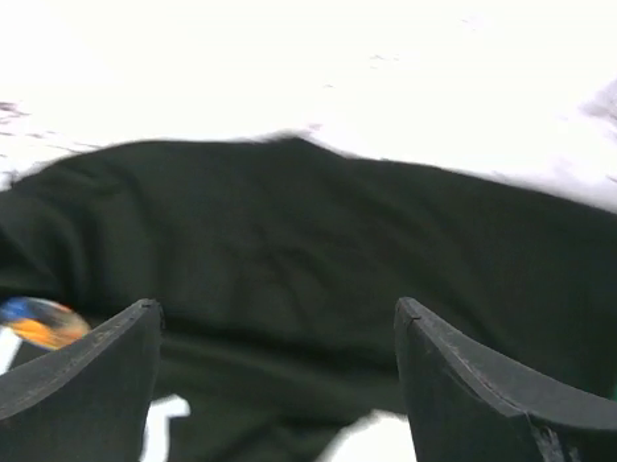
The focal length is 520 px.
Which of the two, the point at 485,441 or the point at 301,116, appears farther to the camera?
the point at 301,116

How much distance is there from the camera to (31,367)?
94mm

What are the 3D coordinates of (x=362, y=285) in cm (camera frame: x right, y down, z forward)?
(2.9, 2.9, 27.7)

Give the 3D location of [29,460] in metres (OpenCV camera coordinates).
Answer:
(-0.041, 0.034, 0.074)

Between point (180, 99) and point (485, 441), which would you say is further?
point (180, 99)

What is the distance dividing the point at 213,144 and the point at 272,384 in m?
0.134

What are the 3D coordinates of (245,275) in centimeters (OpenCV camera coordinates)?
(-3.4, 2.4, 27.6)

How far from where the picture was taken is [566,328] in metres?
0.273

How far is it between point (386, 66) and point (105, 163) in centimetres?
15.4

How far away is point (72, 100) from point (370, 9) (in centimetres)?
16.3

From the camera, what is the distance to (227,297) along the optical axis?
27.9cm

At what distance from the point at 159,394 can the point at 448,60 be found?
0.237 metres

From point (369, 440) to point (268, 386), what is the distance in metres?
0.067

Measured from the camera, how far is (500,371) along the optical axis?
89 mm

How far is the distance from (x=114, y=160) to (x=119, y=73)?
0.046m

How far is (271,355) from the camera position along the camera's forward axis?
282 mm

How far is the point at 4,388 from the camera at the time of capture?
83 millimetres

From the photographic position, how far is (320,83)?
267 mm

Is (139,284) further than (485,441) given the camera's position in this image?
Yes

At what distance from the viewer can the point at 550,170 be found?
0.879 feet

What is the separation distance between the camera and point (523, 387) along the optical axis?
81 mm
